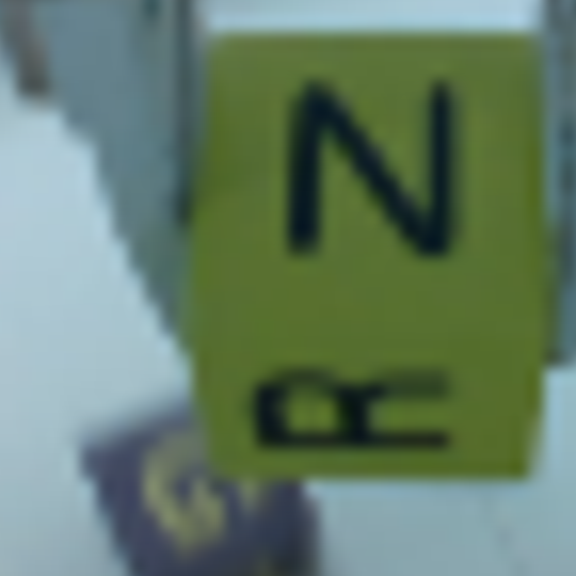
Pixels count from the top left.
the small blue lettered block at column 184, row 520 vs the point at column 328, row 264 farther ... The small blue lettered block at column 184, row 520
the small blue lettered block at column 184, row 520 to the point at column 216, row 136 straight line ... 139 mm
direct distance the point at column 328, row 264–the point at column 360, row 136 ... 15 mm
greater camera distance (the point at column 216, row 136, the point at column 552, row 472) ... The point at column 552, row 472
